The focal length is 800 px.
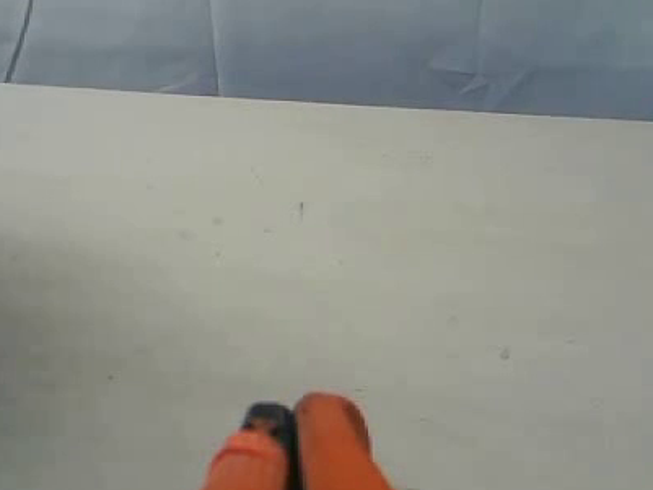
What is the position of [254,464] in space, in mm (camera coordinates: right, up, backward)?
(-8, -26, -93)

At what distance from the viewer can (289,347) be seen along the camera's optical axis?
0.416 m

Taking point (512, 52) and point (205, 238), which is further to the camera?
point (512, 52)

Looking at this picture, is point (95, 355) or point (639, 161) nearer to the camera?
point (95, 355)

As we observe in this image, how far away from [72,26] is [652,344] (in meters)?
0.607

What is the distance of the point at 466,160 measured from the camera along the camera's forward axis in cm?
59.8

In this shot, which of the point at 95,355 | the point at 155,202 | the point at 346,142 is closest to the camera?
the point at 95,355

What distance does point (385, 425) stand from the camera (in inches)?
14.58

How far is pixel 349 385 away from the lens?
1.289 ft

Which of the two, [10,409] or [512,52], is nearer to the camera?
[10,409]

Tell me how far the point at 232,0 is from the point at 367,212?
0.316 m

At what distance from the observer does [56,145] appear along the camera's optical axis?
61.1 centimetres

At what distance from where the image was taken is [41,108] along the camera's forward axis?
67.0 centimetres

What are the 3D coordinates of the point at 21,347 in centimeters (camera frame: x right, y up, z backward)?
(-15.8, -5.3, -41.3)

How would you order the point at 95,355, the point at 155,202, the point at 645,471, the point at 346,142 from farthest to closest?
the point at 346,142 → the point at 155,202 → the point at 95,355 → the point at 645,471

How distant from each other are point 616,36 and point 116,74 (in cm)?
47.2

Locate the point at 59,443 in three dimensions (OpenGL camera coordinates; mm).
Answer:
(-120, -89, -359)

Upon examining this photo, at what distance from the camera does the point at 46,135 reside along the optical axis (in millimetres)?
627

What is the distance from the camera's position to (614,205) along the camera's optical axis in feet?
1.778

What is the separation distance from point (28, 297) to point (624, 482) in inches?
12.60

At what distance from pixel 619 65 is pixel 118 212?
0.470 meters

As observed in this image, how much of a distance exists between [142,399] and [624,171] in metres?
0.382

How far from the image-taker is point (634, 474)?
1.144 feet
